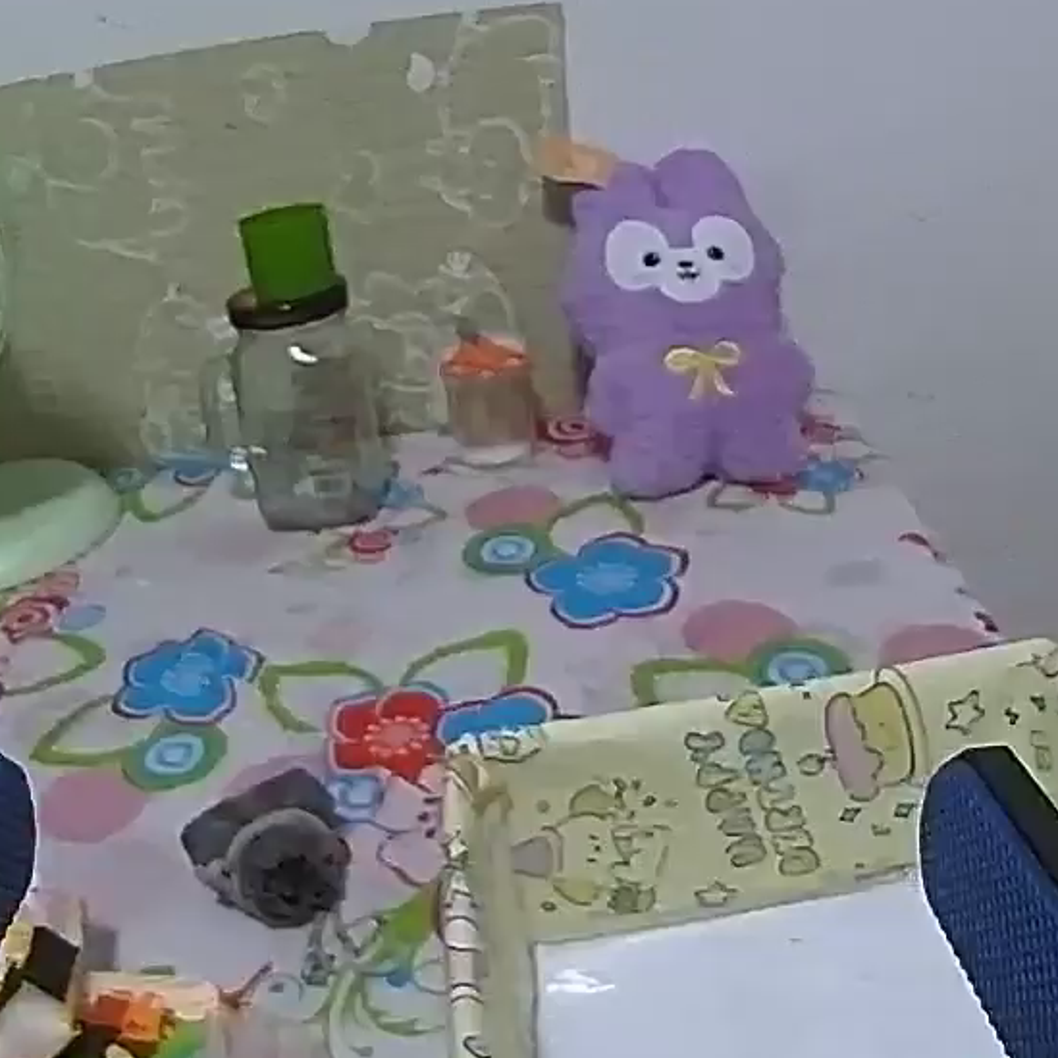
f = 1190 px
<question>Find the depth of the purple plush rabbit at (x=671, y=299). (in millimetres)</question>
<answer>690 millimetres</answer>
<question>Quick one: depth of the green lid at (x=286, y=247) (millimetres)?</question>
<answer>658 millimetres</answer>
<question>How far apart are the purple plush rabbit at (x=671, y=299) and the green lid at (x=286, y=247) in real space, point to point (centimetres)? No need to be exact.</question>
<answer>23 centimetres</answer>
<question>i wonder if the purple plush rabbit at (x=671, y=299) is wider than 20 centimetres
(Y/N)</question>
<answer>N</answer>
